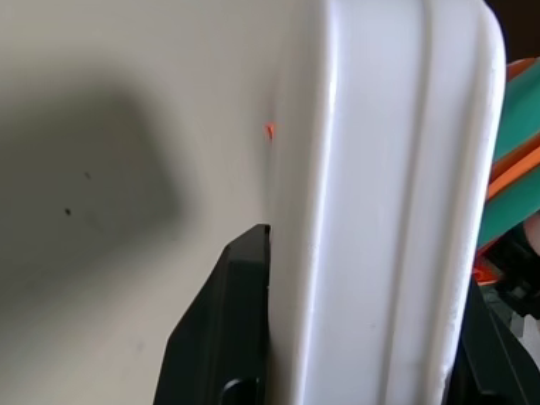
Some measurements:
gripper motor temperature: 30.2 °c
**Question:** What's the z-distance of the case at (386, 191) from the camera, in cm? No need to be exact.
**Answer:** 8cm

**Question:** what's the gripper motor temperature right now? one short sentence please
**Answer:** the gripper motor is at 30.2 °c.

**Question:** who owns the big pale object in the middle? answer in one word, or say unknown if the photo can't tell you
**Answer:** unknown

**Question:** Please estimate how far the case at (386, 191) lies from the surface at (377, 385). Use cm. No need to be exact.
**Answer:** 3cm

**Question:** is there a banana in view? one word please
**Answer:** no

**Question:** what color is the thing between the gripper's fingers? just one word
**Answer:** white

